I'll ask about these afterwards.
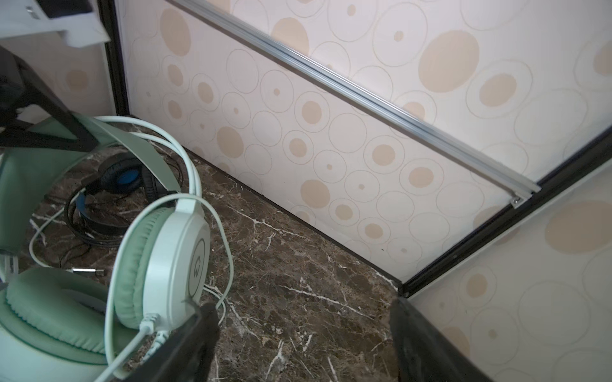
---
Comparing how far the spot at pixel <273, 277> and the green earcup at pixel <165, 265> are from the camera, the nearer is the green earcup at pixel <165, 265>.
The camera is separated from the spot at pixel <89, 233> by 47 cm.
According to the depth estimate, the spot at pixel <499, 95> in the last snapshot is 43 cm from the camera.
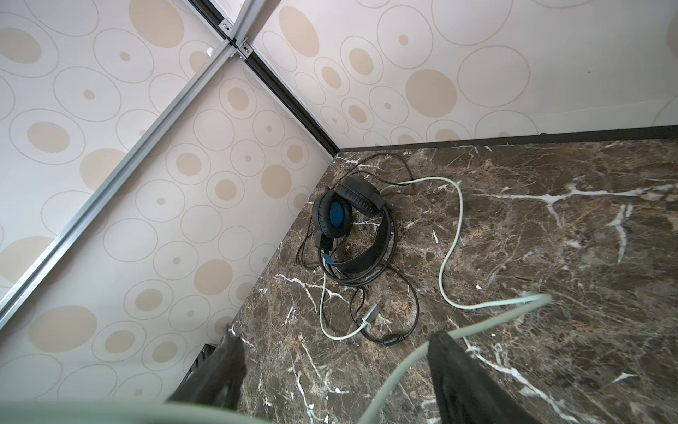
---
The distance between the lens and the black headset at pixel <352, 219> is 58 cm.
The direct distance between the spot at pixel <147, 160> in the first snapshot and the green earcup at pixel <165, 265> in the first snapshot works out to 12 cm.
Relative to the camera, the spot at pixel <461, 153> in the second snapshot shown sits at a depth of 47 cm.
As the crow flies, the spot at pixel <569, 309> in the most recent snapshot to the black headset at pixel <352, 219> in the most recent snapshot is 40 cm.
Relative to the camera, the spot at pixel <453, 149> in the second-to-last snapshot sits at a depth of 48 cm.
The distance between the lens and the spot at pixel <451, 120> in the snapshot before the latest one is 48 cm.
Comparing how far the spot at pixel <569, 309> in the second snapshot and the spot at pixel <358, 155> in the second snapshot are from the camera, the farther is the spot at pixel <358, 155> in the second snapshot.
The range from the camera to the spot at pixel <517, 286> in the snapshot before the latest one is 44 cm.
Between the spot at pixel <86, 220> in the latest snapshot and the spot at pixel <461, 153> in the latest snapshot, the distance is 81 cm.
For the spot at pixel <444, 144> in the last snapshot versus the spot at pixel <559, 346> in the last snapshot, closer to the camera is the spot at pixel <559, 346> in the last snapshot.
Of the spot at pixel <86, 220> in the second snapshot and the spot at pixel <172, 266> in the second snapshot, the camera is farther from the spot at pixel <172, 266> in the second snapshot.
